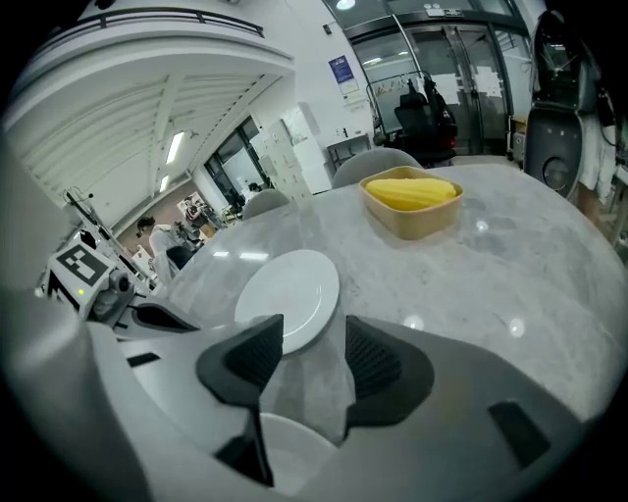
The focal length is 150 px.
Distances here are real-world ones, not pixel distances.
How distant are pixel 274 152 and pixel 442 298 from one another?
341.9 cm

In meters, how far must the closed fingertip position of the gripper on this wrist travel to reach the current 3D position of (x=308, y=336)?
0.045

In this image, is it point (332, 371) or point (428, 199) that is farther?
point (428, 199)

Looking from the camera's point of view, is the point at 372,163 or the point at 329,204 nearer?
the point at 329,204

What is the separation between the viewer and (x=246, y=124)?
307.1 centimetres

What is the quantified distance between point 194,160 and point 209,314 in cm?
637.6

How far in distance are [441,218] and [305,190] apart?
125.13 inches

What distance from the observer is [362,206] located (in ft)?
0.943

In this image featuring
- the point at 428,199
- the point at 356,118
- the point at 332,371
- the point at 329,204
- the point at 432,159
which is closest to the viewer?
the point at 332,371

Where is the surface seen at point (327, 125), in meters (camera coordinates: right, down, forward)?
(0.271, -2.210, 2.316)

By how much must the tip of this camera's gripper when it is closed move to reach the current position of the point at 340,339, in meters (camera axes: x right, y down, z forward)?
(0.034, 0.037, 0.018)

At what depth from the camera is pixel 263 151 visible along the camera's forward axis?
9.216ft

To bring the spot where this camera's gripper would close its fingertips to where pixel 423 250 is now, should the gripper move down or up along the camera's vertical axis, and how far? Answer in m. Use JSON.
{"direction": "up", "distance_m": 0.046}

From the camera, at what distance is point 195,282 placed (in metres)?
0.351

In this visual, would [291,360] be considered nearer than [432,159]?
Yes

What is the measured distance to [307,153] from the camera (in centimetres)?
251.8

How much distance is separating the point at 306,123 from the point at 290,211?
2.716m

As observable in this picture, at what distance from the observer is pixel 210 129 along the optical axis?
2982mm

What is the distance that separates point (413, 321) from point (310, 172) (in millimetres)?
3039

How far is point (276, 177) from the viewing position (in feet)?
10.340

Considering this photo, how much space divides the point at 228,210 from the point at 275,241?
4.939 meters

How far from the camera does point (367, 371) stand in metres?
0.066

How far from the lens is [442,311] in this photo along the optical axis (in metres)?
0.101

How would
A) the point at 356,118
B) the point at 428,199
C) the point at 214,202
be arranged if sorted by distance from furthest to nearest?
the point at 214,202 > the point at 356,118 > the point at 428,199

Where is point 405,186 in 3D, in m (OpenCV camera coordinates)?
(0.134, -0.083, 0.185)

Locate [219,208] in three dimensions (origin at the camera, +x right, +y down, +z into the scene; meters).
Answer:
(-3.479, -1.353, 4.910)

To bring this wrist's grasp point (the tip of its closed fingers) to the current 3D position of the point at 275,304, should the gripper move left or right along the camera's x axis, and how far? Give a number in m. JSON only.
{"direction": "left", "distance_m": 0.044}
